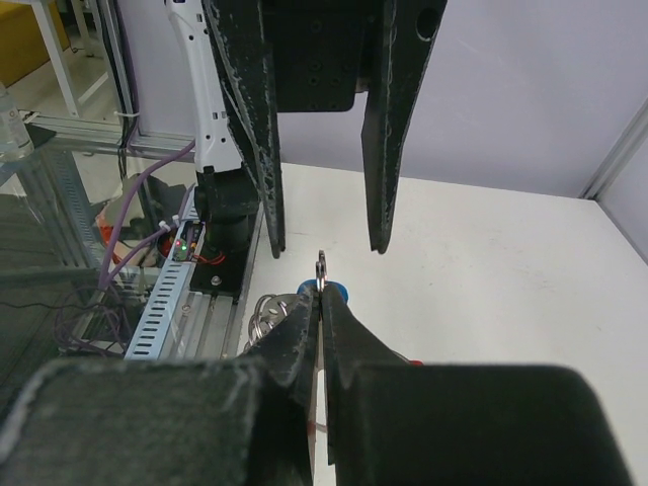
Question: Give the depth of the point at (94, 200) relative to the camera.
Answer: 68.1 centimeters

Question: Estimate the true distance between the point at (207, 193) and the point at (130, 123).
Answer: 39.9 centimeters

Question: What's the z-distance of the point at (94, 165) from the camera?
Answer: 74.8 centimeters

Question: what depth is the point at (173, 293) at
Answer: 53.5 centimeters

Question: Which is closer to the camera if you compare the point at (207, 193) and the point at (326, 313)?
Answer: the point at (326, 313)

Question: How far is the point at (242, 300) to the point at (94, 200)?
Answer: 35.5 centimeters

